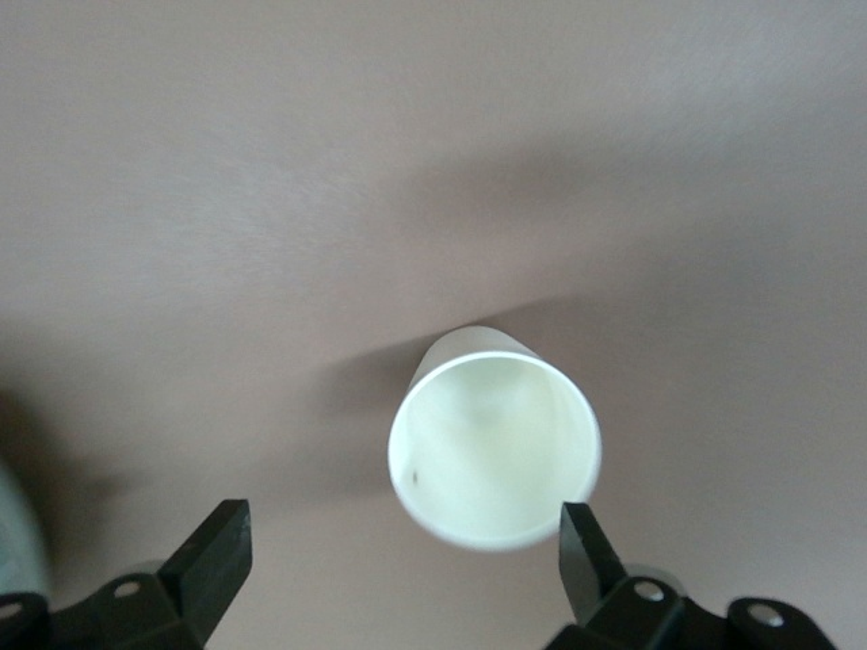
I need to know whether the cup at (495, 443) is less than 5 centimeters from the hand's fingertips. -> No
